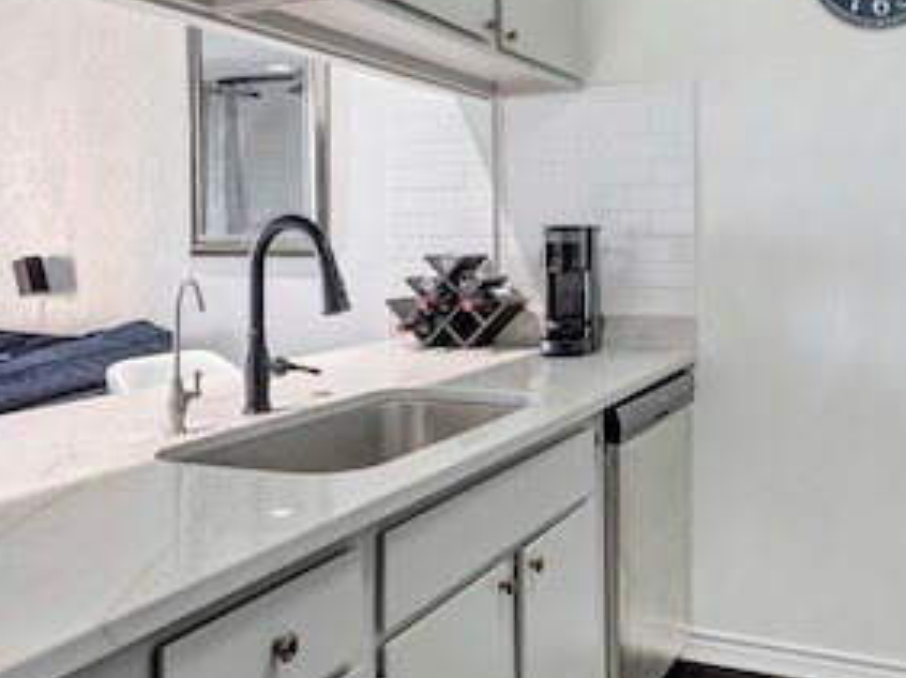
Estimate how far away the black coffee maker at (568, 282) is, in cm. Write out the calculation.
Opposite edges: (573, 224), (572, 357)
True span ≈ 37.8 cm
Apparent span = √((573 - 572)² + (357 - 224)²) = 133 px
Focal length ≈ 920 px
Depth = focal length · true span / apparent span = 920 · 37.8 / 133 = 261.5 cm
